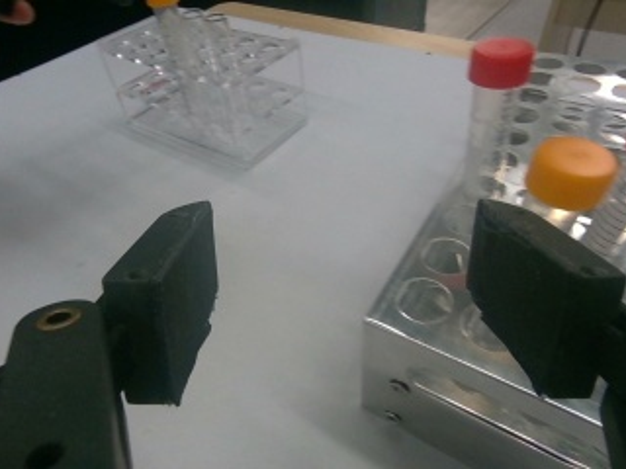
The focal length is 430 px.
Question: Estimate the extra distance from the camera to the surface at <335, 198> compared with the surface at <282, 296>. I need it in meters.
Answer: 0.058 meters

Question: Depth-wise, the surface at <231, 163> or the surface at <394, 26>: which comes first?
Answer: the surface at <231, 163>

Question: The surface at <57, 169> nearer to the lens than the surface at <237, 229>? Return a boolean.
Answer: false

Question: Where along the depth axis is the surface at <474, 104>, counting from the camera in meters?
Answer: 0.162 meters

